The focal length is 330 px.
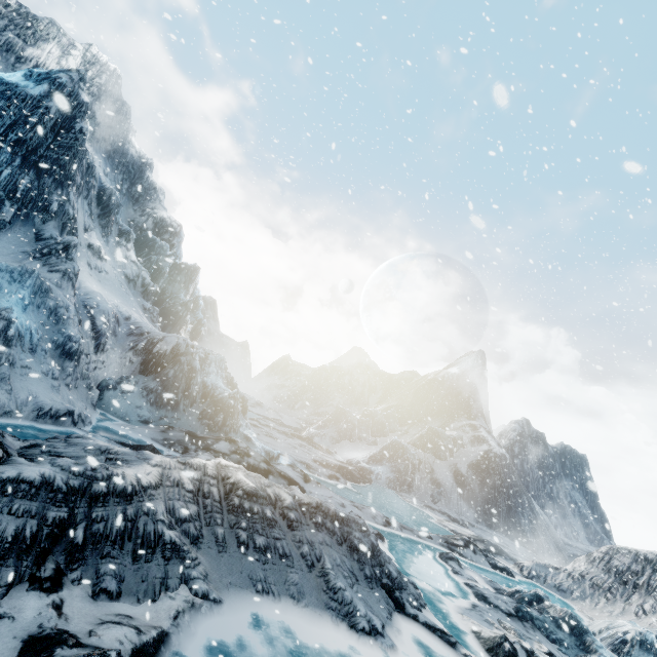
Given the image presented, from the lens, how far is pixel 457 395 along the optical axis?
6850 cm

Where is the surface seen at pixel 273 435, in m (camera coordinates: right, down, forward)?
(-6.12, 11.96, 36.62)

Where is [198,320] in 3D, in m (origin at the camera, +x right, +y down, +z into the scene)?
(-16.24, -0.96, 41.09)

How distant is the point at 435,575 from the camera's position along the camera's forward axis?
15.2 metres

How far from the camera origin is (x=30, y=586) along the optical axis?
457 centimetres

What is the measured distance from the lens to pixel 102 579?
533cm

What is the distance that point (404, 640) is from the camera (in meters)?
8.11

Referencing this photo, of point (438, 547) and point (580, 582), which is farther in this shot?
point (580, 582)

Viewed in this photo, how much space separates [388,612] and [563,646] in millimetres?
8392

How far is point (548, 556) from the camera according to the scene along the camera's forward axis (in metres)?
39.7

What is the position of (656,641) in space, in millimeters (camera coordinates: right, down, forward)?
(14501, 13820, 14523)

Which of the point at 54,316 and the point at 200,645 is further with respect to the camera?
the point at 54,316

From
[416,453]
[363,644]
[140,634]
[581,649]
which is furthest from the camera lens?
[416,453]

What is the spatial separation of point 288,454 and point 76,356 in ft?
63.1

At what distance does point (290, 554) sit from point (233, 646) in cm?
288

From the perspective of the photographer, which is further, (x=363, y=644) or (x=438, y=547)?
(x=438, y=547)

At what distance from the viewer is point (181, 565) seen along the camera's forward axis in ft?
21.1

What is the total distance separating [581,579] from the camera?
22.5m

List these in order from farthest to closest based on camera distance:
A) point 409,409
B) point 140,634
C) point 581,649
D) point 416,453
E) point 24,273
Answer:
1. point 409,409
2. point 416,453
3. point 24,273
4. point 581,649
5. point 140,634

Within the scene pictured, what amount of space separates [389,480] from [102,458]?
38586mm

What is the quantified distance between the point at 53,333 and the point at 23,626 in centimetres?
1395

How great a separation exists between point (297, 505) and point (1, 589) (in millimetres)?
7418

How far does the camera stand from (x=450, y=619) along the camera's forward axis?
10.6m
